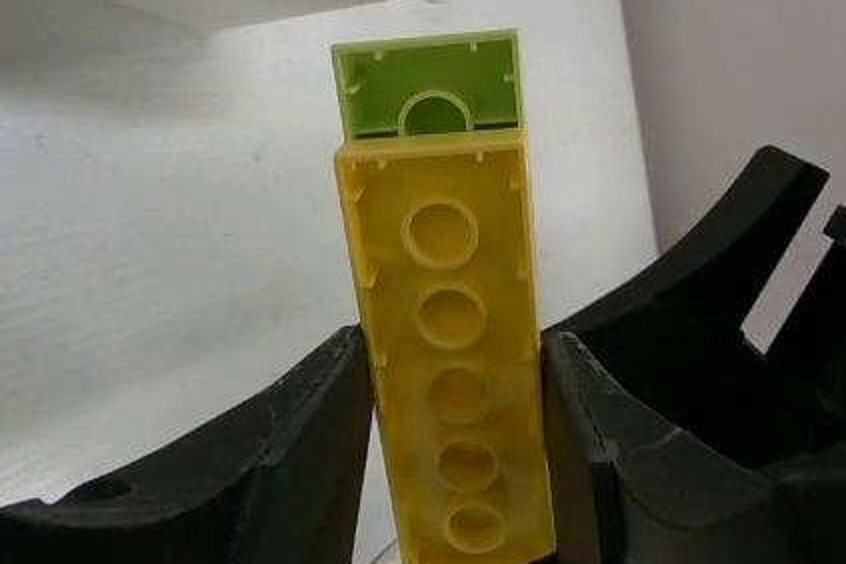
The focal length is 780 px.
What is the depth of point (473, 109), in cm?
13.8
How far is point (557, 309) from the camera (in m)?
0.504
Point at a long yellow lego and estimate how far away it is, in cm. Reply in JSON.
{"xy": [437, 205], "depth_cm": 13.3}
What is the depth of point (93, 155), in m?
0.233
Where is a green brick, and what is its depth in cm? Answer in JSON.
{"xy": [431, 85], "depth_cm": 13.6}
